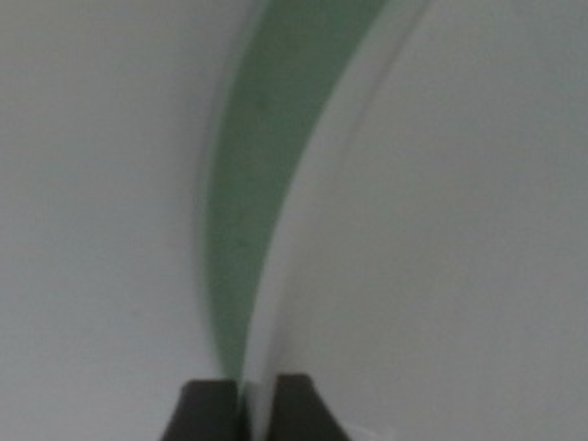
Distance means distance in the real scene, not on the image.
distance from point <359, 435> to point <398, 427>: 0.007 m
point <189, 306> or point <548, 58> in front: point <548, 58>
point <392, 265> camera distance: 0.133 m
